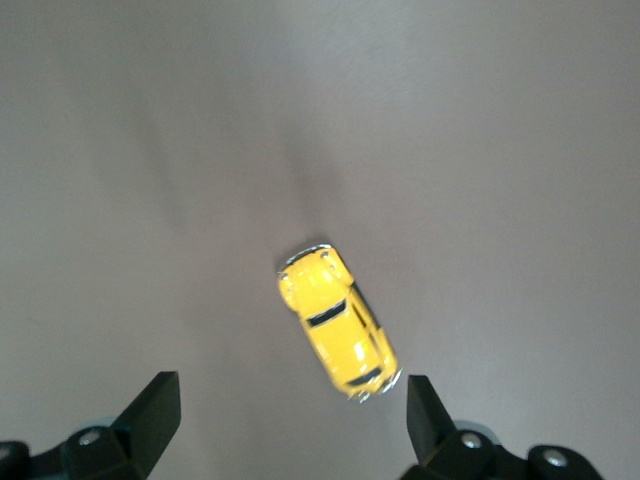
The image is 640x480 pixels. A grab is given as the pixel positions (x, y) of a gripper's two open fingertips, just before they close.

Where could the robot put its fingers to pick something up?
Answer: [[303, 348], [381, 303]]

